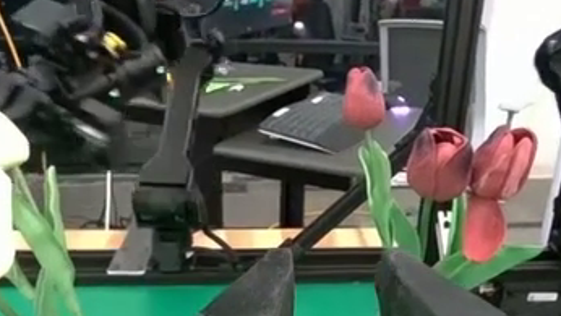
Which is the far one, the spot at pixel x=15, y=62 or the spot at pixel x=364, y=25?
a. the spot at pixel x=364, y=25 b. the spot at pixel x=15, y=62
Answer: a.
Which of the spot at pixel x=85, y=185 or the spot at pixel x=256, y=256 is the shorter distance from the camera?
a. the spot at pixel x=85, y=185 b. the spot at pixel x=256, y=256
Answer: b.
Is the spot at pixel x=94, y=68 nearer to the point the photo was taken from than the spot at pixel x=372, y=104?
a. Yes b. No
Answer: b.
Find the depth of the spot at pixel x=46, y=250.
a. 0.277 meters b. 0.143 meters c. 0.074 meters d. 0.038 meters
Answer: a.
